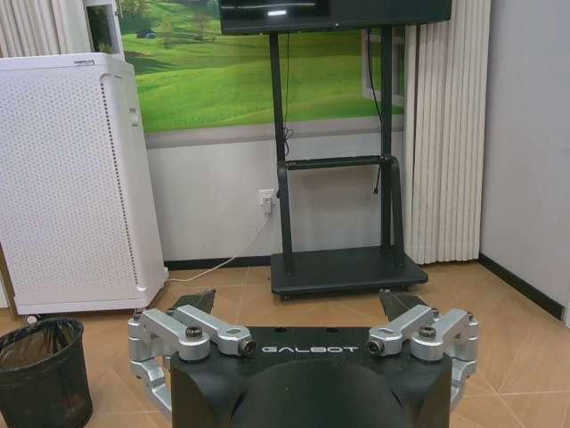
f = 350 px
Tell me the distance from the camera to the spot at pixel column 26, row 95. Answer in a sentence.
Answer: In this image, the depth of the spot at pixel column 26, row 95 is roughly 124 cm.
Depth reading at the spot at pixel column 238, row 147? Answer in a sentence.
Answer: The depth of the spot at pixel column 238, row 147 is 180 cm.
Tell me the distance from the viewpoint to the spot at pixel column 386, row 244. Answer in a sentence.
Answer: The spot at pixel column 386, row 244 lies at roughly 181 cm from the camera.
Estimate depth: the spot at pixel column 147, row 219. Answer in a sentence.
Answer: From the viewpoint of this photo, the spot at pixel column 147, row 219 is 152 cm away.
How far is the spot at pixel column 443, row 78 from where the picture was taken? Answer in a sentence.
Answer: Seen from the camera, the spot at pixel column 443, row 78 lies at a depth of 157 cm.
Looking at this photo, what's the depth of the spot at pixel column 463, row 196? Answer in a sentence.
Answer: The picture puts the spot at pixel column 463, row 196 at a depth of 170 cm.
